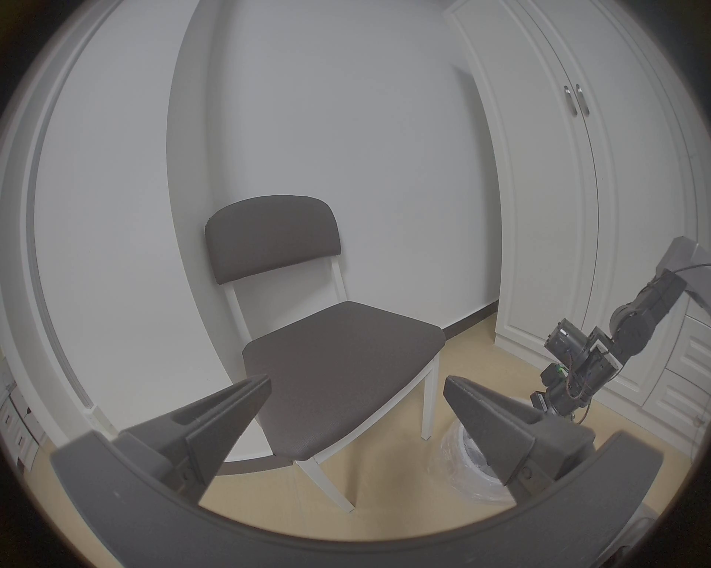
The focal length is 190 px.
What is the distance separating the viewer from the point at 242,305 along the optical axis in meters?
0.58

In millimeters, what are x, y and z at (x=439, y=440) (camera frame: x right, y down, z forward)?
(277, 516, 490)

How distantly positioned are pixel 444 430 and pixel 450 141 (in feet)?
4.04

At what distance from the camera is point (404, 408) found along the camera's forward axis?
65.7 cm

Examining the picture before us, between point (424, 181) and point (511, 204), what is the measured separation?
379 millimetres

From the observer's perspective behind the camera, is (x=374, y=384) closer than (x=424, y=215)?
Yes

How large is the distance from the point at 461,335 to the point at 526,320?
0.41 m

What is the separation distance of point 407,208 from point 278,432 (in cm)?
79.9

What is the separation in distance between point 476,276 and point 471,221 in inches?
12.51

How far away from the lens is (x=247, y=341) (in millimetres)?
470

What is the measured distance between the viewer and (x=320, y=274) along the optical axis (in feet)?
2.18

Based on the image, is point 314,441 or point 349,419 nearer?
point 314,441

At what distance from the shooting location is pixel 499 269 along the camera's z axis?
1.08 meters

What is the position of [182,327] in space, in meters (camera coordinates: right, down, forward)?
(-0.354, 0.087, 0.302)

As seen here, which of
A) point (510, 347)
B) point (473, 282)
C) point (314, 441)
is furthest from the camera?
point (473, 282)

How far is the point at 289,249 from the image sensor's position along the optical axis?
20.26 inches

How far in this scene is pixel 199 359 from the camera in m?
0.33

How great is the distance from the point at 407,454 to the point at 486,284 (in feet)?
3.35

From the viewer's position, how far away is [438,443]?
48.3cm

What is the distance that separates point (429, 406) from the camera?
452 millimetres

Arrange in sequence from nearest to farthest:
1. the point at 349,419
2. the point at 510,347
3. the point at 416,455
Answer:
the point at 349,419, the point at 416,455, the point at 510,347

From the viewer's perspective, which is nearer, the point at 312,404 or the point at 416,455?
the point at 312,404

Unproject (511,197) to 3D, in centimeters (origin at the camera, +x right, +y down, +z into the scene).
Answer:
(63.0, -35.2, 59.2)
